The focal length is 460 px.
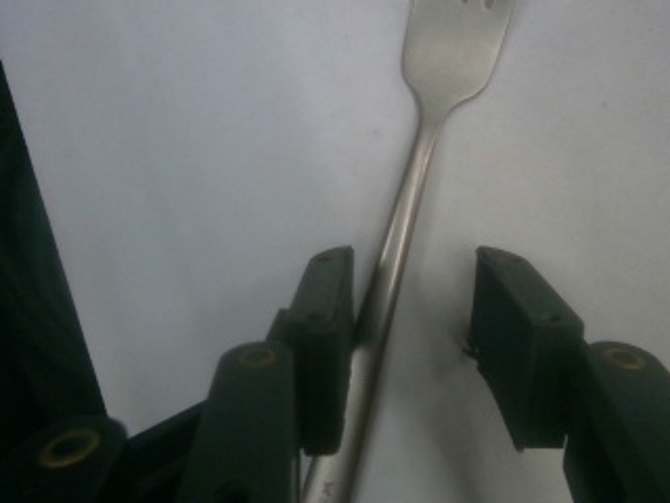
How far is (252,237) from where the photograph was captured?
11.8 cm

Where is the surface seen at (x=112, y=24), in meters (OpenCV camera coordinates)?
(-0.059, -0.061, 0.126)

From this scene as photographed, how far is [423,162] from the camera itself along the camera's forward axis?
0.111 m

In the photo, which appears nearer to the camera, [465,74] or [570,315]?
[570,315]

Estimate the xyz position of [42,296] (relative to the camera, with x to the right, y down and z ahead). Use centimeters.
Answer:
(-11.5, 1.8, 18.9)

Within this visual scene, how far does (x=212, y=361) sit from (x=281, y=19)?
0.090 m

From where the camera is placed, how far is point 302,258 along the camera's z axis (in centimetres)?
11.6

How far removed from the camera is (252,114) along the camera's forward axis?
11.9 centimetres

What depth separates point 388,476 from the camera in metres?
0.110

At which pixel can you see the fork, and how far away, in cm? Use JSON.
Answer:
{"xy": [423, 168], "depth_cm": 11.1}

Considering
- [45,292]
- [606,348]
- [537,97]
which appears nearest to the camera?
[606,348]

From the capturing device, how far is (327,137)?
11.6cm

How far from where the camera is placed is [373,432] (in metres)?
0.111

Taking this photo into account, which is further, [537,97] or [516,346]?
[537,97]

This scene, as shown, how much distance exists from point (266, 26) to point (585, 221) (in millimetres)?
95

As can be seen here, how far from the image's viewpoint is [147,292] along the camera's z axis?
4.81 inches

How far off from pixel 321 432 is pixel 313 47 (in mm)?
93

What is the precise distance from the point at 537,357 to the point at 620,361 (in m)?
0.012
